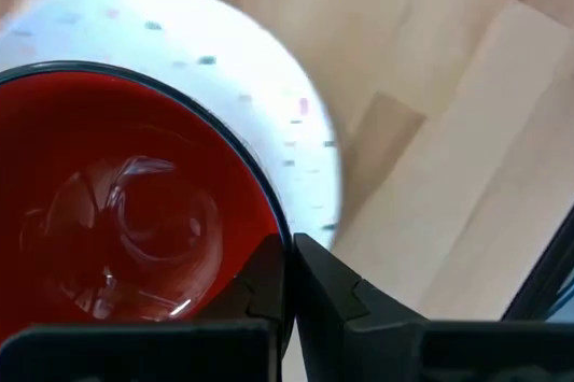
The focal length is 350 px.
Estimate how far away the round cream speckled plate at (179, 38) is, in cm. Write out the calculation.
Real span ≈ 17.6 cm
Edges: (8, 17), (336, 149)
Span in pixels = √((336 − 8)² + (149 − 17)²) = 354 px
Depth = focal length × real span ÷ span in pixels = 350 × 17.6 ÷ 354 = 17.4 cm
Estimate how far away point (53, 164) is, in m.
0.13
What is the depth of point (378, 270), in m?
0.20
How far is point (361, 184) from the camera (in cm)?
19.4
